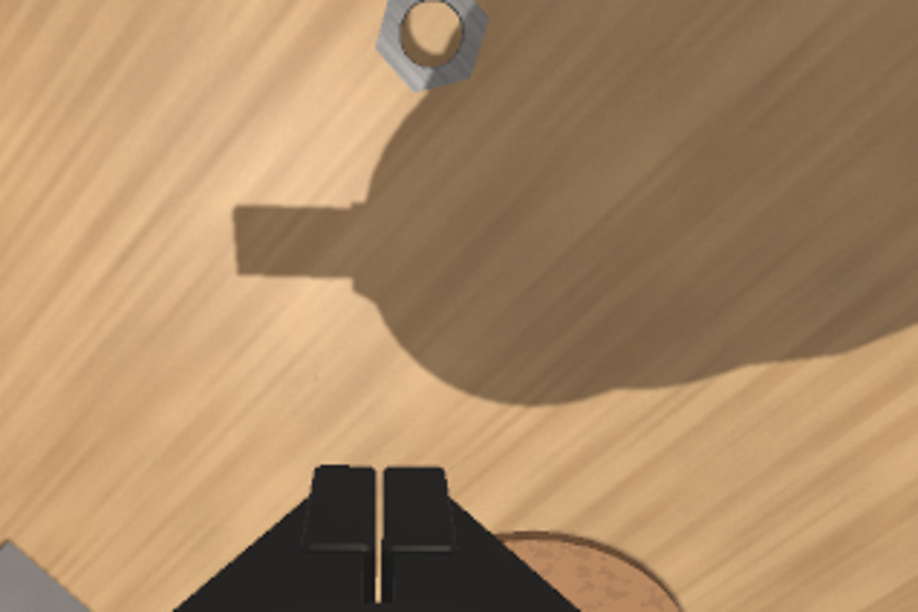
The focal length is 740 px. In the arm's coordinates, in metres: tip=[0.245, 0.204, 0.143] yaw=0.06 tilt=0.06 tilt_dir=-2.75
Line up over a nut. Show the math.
Nut: at (460, 4)
Where the gripper would land: (396, 341)
Offset right in the picture ≈ 0.011 m
Offset up in the picture ≈ 0.072 m
Picture right, in the arm's axes = (cos(yaw), sin(yaw)) = (cos(0.06), sin(0.06)) = (0.998, 0.060)
Picture up, in the arm's axes = (-sin(yaw), cos(yaw)) = (-0.060, 0.998)
Move = offset right × picture right + offset up × picture up = 0.011 × (0.998, 0.060) + 0.072 × (-0.060, 0.998) = (0.007, 0.073) m
Goal = tip + move = (0.245, 0.204) + (0.007, 0.073) = (0.252, 0.277) m
Length of the move = √(0.007² + 0.073²) = 0.073 m
Lined up before moving (within 0.02 m)? 0.073 ≥ 0.02, so no
